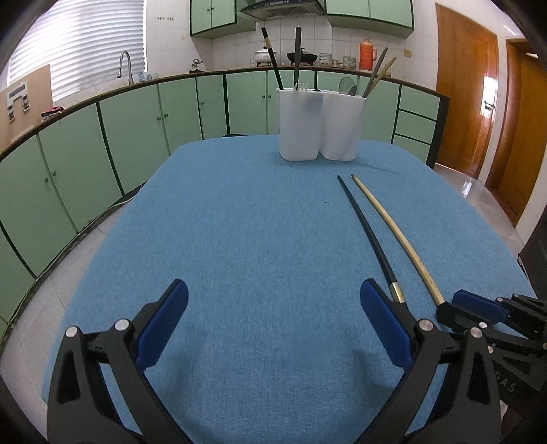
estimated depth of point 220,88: 1767 millimeters
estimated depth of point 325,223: 219 millimeters
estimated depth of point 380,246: 190 millimeters
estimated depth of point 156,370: 100 millimeters
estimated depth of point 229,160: 360 millimeters
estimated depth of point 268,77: 1613 millimeters
